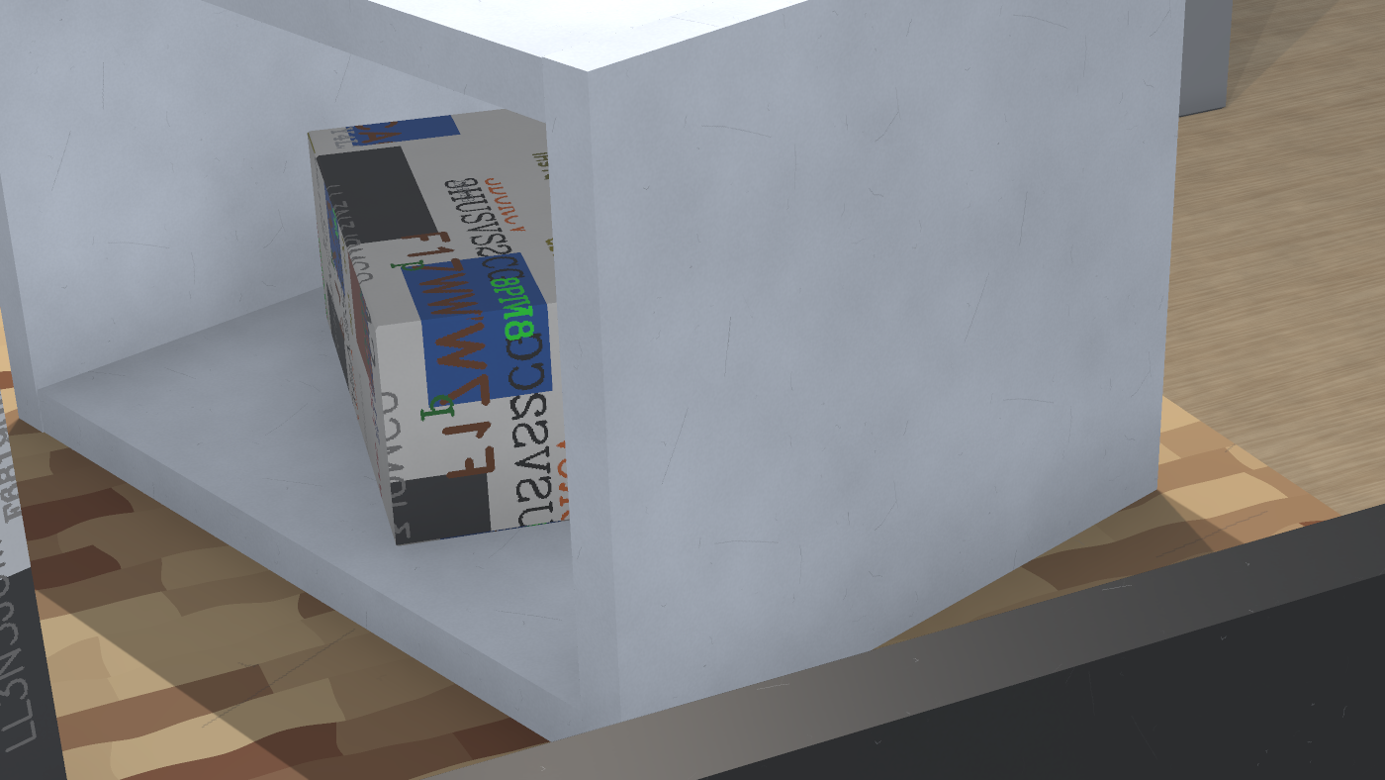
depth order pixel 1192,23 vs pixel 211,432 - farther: Pixel 1192,23
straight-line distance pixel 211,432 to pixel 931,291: 23 centimeters
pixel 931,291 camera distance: 61 centimeters
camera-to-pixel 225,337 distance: 78 centimeters
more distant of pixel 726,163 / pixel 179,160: Pixel 179,160
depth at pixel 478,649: 61 centimeters
